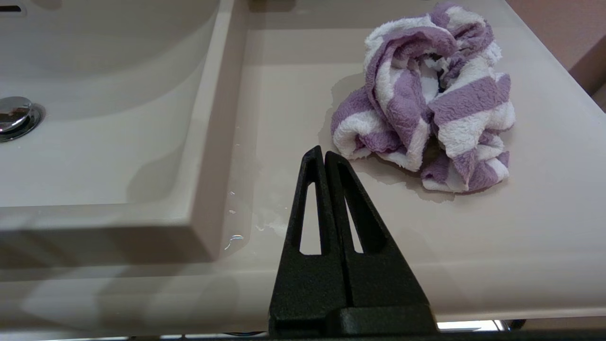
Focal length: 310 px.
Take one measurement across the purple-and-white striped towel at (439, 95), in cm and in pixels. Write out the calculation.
True size ≈ 13.5 cm
Endpoints: (364, 66), (512, 124)
Size in pixels = √((512 − 364)² + (124 − 66)²) = 159 px
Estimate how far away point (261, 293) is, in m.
0.207
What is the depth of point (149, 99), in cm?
36.9
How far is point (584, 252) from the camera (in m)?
0.211
